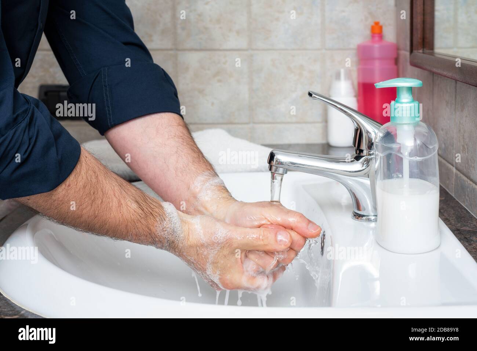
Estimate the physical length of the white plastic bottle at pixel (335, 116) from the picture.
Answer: 0.4 ft
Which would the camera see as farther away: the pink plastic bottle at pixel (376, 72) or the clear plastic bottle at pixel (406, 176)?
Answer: the pink plastic bottle
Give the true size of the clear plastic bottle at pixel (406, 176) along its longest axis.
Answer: 0.6 ft
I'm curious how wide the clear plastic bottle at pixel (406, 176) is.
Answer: 0.2 ft
